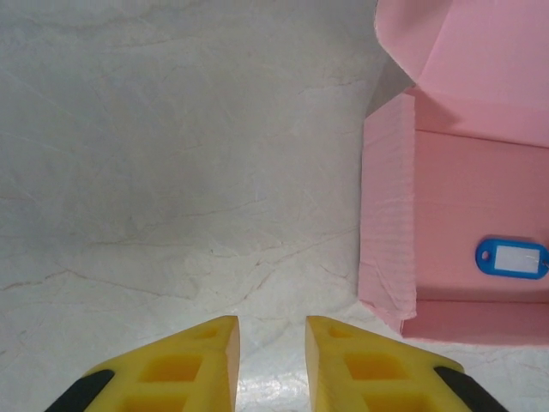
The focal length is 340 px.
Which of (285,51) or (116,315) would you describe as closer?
(116,315)

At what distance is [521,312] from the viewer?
0.195 metres

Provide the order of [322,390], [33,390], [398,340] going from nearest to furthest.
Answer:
[322,390], [33,390], [398,340]

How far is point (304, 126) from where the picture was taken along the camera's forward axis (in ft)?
0.603

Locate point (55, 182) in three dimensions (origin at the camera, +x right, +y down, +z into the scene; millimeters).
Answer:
(-102, -12, 159)

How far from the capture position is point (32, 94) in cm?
15.8

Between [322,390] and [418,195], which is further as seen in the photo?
[418,195]

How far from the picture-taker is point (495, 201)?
20.5cm

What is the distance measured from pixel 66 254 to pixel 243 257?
0.278ft

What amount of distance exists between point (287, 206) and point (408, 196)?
0.201ft

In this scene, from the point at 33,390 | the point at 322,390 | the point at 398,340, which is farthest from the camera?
the point at 398,340

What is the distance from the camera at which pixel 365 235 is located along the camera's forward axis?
7.15 inches

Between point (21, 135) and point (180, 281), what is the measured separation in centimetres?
10.2

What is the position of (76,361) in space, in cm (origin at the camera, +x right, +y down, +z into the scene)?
(-9.2, 7.4, 15.9)

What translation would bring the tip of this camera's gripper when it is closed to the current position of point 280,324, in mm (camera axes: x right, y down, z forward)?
(5, 27, 85)

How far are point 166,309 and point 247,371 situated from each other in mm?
53

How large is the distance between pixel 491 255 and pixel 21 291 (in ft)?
0.829

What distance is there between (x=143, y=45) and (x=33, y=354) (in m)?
0.158

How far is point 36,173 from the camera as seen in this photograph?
0.516 ft

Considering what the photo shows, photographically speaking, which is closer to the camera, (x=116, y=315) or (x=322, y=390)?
(x=322, y=390)

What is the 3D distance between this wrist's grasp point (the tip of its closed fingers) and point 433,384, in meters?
0.045

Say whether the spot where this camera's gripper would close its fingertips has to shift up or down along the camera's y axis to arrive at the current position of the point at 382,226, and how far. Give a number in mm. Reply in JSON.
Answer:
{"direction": "up", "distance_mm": 26}

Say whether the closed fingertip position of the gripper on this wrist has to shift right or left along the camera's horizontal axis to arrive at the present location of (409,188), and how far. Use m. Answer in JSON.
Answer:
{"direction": "right", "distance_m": 0.061}

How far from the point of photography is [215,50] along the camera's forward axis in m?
0.175

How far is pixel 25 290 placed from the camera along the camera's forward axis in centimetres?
15.5

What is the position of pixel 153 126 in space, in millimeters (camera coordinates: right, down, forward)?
(-58, -40, 168)

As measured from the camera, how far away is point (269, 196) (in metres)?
0.179
